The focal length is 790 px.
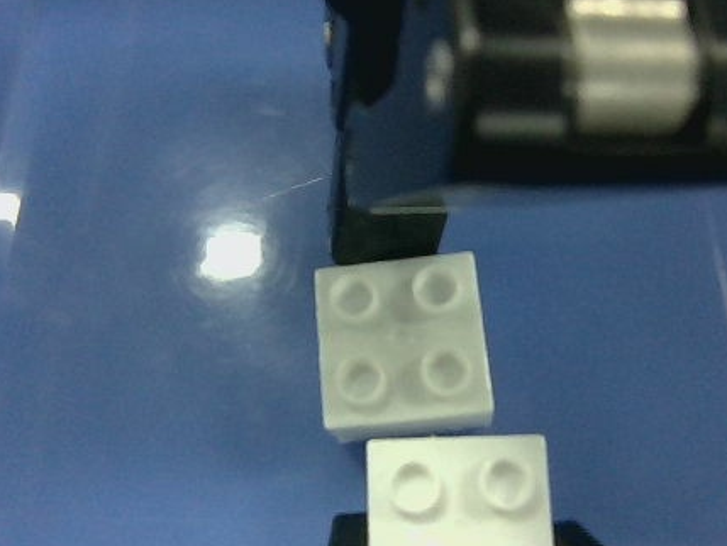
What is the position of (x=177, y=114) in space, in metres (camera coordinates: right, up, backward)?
(-0.045, 0.038, -0.193)

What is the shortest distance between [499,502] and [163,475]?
0.072 metres

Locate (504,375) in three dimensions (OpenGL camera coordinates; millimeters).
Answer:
(29, -21, -164)

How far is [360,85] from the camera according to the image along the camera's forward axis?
10.8 centimetres

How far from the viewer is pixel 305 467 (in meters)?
0.162

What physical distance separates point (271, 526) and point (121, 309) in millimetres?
59

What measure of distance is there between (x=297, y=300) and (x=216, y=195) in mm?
33

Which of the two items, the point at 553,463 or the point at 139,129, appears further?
the point at 139,129

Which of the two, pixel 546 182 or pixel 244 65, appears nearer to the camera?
pixel 546 182

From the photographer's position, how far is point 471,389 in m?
0.143

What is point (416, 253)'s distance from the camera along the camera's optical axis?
158mm

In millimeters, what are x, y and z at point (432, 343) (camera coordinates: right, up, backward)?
(13, -13, -146)

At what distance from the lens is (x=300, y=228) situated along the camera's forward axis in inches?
7.08

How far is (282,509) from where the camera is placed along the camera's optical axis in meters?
0.160

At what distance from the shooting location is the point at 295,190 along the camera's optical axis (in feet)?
0.600

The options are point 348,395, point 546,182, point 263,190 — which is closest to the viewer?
point 546,182

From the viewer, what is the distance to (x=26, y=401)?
0.174 m

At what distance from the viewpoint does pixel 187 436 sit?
0.167 meters

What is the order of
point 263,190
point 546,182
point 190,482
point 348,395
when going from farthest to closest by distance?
point 263,190, point 190,482, point 348,395, point 546,182

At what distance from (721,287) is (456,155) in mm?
124

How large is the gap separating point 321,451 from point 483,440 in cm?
3.9

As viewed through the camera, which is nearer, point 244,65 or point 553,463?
point 553,463

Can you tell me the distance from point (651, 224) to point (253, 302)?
89 mm
